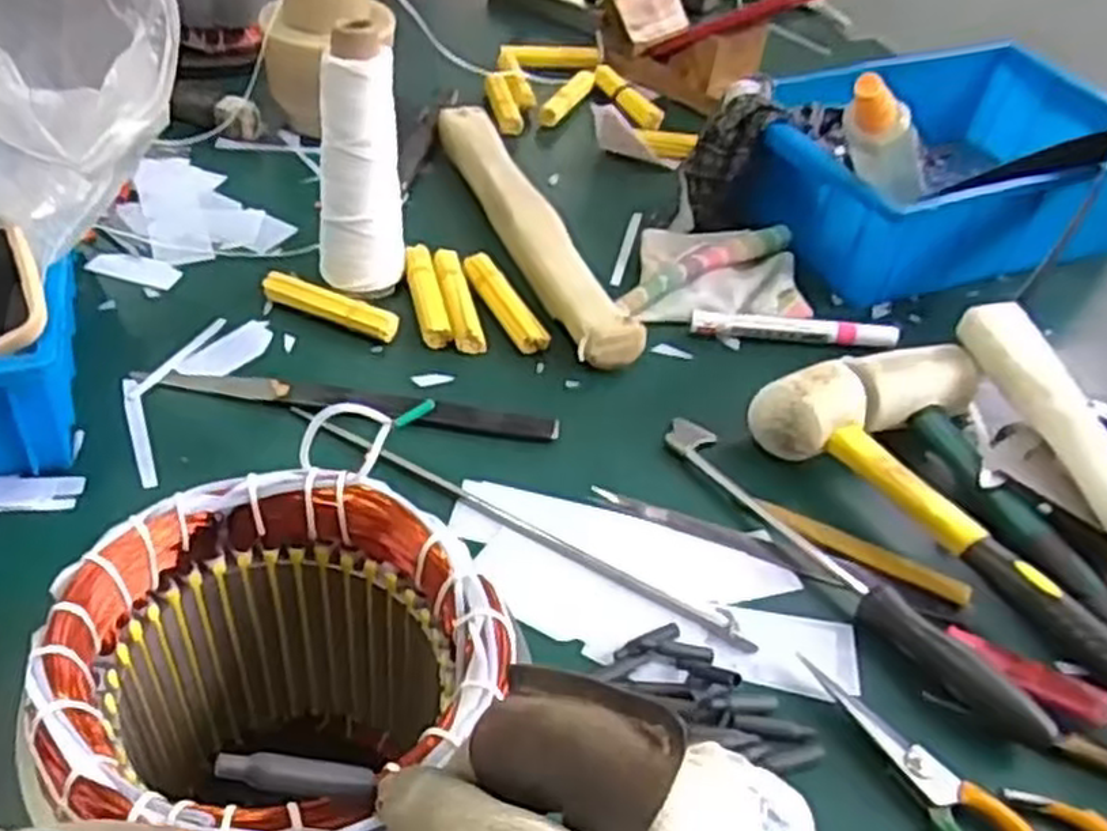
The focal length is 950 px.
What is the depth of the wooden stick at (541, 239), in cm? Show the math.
Opposite edges: (442, 111), (629, 365)
Real span across the view ≈ 24.1 cm
Span in pixels = sqrt((629 - 442)^2 + (365 - 111)^2) = 315 px
Depth = focal length * real span / span in pixels = 950 * 24.1 / 315 = 72.7 cm
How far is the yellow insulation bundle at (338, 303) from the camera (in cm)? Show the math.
Opposite edges: (262, 281), (398, 332)
Real span across the view ≈ 10.0 cm
Span in pixels = sqrt((398 - 262)^2 + (332 - 281)^2) = 145 px
Depth = focal length * real span / span in pixels = 950 * 10.0 / 145 = 65.5 cm
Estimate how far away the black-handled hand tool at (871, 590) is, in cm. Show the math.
Opposite edges: (668, 430), (1052, 748)
Real span across the view ≈ 27.1 cm
Span in pixels = sqrt((1052 - 668)^2 + (748 - 430)^2) = 499 px
Depth = focal length * real span / span in pixels = 950 * 27.1 / 499 = 51.6 cm
